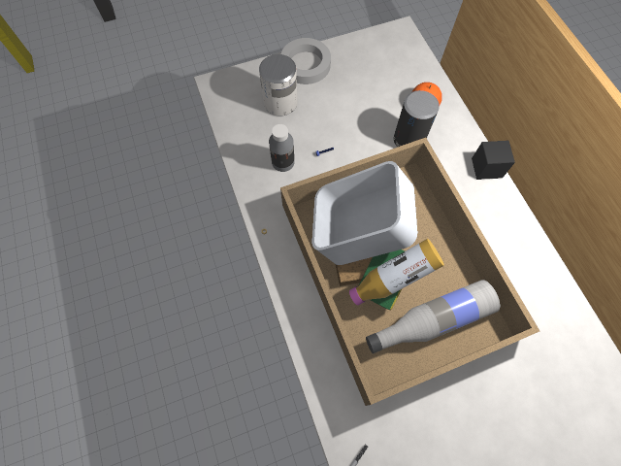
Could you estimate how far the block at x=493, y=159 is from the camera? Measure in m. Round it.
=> 0.86 m
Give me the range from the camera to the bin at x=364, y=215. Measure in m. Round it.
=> 0.82 m
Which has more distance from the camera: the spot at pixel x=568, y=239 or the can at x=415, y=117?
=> the spot at pixel x=568, y=239
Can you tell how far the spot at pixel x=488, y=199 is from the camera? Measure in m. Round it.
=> 0.89 m
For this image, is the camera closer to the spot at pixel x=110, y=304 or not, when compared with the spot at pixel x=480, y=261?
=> no
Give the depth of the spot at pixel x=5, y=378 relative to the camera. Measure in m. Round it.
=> 1.42 m
